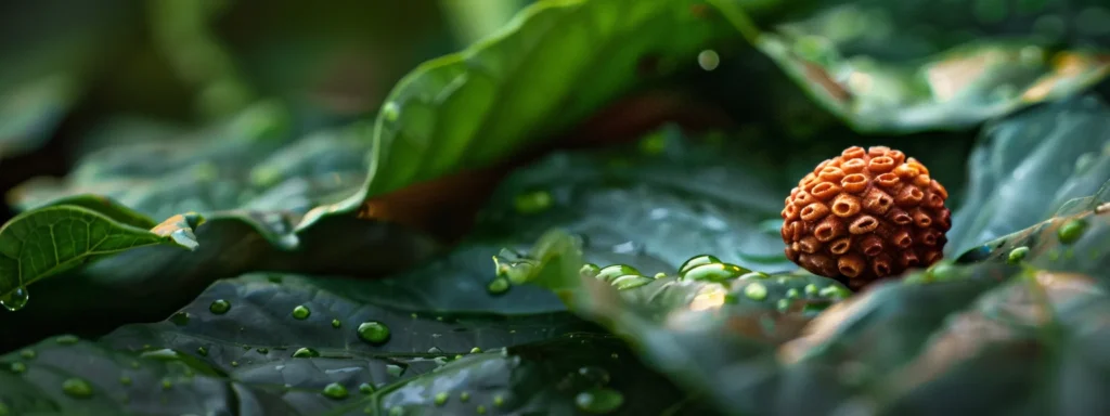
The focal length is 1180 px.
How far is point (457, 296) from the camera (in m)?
0.135
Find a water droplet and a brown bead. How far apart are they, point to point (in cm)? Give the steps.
Water droplet: at (713, 272), depth ≈ 11.1 cm
Brown bead: at (866, 218), depth ≈ 11.3 cm
Gap across the image ≈ 1.6 cm
Depth gap = 11.3 − 11.1 = 0.2 cm
Total distance = √(gap across the image² + depth gap²) = √(1.6² + 0.2²) = 1.6 cm
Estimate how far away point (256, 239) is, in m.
0.132
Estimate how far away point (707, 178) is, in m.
0.154
